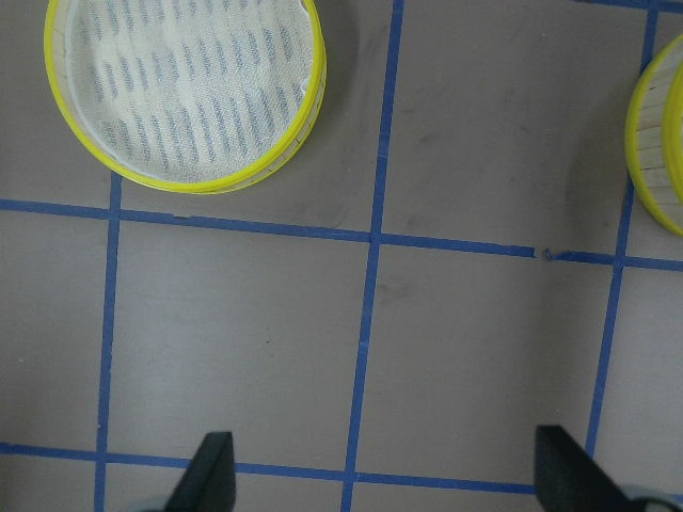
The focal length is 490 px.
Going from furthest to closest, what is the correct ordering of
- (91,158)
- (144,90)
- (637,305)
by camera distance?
1. (637,305)
2. (91,158)
3. (144,90)

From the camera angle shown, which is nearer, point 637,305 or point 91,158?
point 91,158

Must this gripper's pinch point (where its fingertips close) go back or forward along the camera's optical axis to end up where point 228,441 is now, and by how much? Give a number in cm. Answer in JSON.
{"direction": "back", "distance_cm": 2.0}

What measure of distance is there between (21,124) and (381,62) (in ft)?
1.093

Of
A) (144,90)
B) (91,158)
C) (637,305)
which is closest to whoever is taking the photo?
(144,90)

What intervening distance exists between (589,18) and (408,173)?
21.9 cm

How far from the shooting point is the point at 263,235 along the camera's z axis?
465mm

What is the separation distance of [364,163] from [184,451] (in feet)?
1.088

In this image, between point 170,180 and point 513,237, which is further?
point 513,237

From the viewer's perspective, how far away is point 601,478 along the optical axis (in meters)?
0.113

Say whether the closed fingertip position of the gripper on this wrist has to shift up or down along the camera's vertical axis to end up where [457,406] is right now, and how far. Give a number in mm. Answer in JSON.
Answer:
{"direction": "down", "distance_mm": 93}

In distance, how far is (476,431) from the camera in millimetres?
491

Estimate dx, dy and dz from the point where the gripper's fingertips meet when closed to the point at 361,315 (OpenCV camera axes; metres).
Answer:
(0.002, 0.000, 0.316)

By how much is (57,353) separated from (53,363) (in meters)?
0.010

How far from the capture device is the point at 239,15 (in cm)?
41.6

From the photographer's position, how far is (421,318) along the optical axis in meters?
0.478

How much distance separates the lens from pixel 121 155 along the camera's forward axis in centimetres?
41.6

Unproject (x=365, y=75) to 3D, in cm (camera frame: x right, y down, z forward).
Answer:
(1.6, -16.3, 45.2)

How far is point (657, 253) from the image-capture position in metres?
0.478

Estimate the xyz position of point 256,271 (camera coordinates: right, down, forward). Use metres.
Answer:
(-0.087, 0.018, 0.468)

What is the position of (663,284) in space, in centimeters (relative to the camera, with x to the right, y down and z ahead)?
(30.9, 3.1, 48.1)

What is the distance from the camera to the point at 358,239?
46.8cm

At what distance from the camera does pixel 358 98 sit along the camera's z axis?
1.489 feet

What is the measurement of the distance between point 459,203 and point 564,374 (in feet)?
0.660

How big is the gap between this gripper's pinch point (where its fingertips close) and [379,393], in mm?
334

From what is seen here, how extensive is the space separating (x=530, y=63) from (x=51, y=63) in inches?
16.12
